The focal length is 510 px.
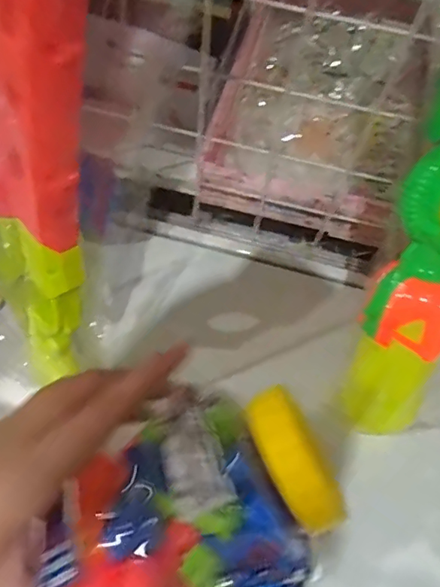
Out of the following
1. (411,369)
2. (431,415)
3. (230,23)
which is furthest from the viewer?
(230,23)

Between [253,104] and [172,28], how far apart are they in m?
0.113

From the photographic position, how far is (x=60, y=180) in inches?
9.60

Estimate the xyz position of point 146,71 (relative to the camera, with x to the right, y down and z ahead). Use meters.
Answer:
(-0.075, -0.226, 0.514)

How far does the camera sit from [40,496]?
0.615 ft

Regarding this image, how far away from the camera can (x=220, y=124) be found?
0.511 meters

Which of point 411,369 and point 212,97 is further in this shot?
point 212,97

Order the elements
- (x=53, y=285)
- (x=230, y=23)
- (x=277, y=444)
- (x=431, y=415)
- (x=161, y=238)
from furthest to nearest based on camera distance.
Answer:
(x=230, y=23)
(x=161, y=238)
(x=431, y=415)
(x=53, y=285)
(x=277, y=444)

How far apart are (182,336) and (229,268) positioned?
0.078 m

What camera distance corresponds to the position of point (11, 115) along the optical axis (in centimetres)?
22.3

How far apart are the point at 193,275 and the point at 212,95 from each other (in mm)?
193

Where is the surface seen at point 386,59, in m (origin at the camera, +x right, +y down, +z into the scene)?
(0.184, -0.259, 0.562)

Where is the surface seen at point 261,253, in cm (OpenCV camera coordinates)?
(4.0, -3.9, 49.2)

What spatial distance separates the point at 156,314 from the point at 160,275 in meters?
0.041

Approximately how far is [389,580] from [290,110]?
0.456 meters

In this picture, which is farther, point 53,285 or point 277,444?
point 53,285

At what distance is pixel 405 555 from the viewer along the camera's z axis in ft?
1.261

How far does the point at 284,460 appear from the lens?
208 mm

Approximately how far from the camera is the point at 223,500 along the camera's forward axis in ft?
0.631

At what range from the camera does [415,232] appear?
1.041 feet

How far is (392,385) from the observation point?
36.1cm

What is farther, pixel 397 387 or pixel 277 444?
pixel 397 387
